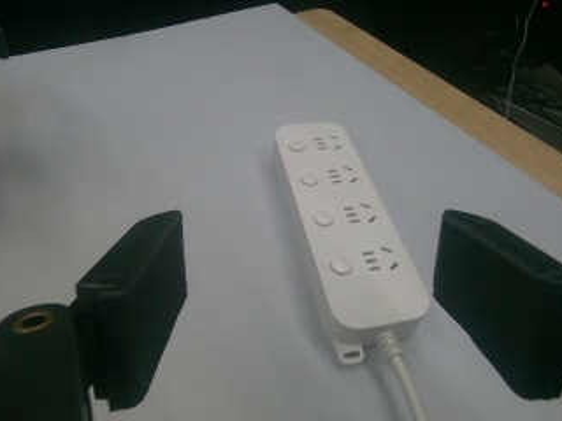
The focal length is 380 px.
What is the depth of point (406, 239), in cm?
31.6
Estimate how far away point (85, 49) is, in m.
0.49
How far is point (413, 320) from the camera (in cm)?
23.6
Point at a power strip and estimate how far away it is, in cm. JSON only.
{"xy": [371, 295], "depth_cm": 24.4}
